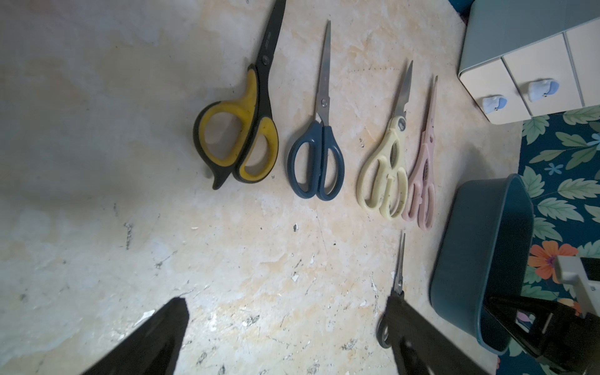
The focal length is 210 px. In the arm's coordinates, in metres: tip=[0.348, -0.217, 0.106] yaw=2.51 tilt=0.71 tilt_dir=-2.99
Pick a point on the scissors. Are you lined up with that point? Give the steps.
Scissors: at (251, 108)
Going straight down, the gripper lands at: (233, 255)
Gap right in the image ≈ 0.009 m
Gap up in the image ≈ 0.109 m
Image right, in the arm's axes = (cos(yaw), sin(yaw)) = (cos(2.51), sin(2.51)) = (-0.807, 0.590)
Image up, in the arm's axes = (-sin(yaw), cos(yaw)) = (-0.590, -0.807)
Move = gap right × image right + gap up × image up = 0.009 × (-0.807, 0.590) + 0.109 × (-0.590, -0.807) = (-0.072, -0.083) m
Target = tip + move = (0.348, -0.217) + (-0.072, -0.083) = (0.276, -0.300) m
Distance to move = √((-0.072)² + (-0.083)²) = 0.110 m
Lined up (within 0.02 m)? 0.110 ≥ 0.02, so no
